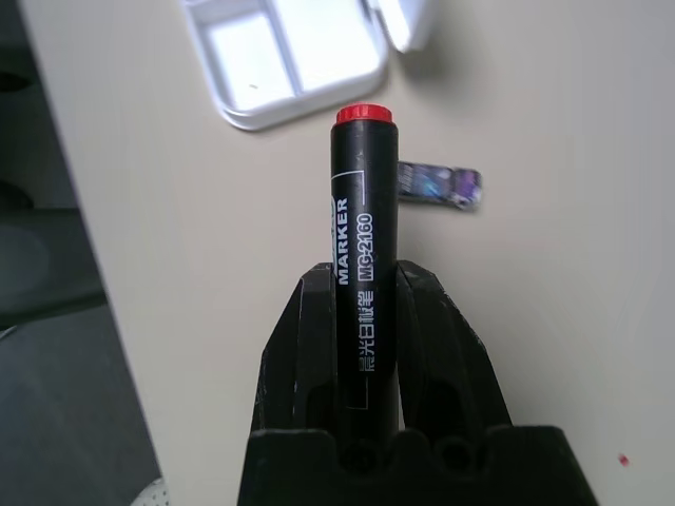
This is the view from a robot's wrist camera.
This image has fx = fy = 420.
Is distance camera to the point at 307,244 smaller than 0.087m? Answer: No
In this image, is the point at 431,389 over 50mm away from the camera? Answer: Yes
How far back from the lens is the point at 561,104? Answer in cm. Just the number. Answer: 20.4
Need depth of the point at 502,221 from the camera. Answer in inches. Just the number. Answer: 7.8
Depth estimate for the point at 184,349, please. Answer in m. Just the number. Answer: 0.193
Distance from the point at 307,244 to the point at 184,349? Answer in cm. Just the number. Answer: 7.6
